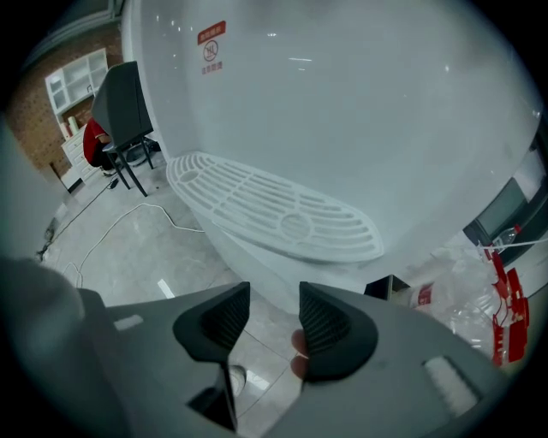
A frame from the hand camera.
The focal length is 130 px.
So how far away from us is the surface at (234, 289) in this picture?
The camera is 8.9 cm from the surface at (234, 289).
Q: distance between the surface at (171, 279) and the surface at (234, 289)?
Approximately 55.4 cm.
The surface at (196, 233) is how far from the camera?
Depth: 56.3 cm.
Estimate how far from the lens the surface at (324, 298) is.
The surface at (324, 298) sits about 7.6 cm away.
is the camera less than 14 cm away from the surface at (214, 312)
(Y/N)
Y
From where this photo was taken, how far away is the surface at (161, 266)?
44.6 cm from the camera.
